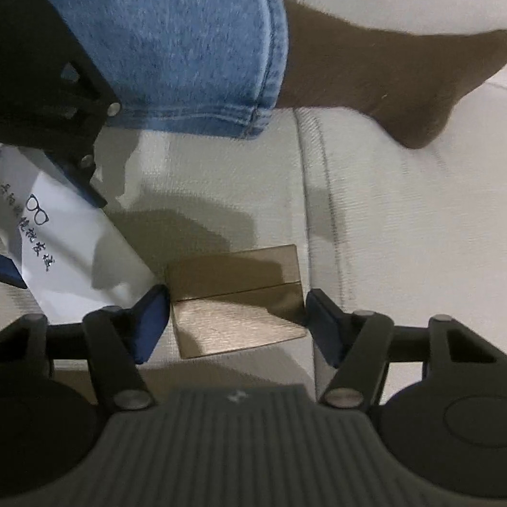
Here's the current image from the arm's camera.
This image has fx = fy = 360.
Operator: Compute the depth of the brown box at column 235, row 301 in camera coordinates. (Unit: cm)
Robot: around 12.8 cm
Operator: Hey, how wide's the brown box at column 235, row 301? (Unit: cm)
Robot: around 4.8 cm
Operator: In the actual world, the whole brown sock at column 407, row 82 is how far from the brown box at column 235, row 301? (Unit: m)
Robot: around 0.239 m
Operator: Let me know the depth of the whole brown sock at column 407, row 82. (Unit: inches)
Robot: around 10.4 in
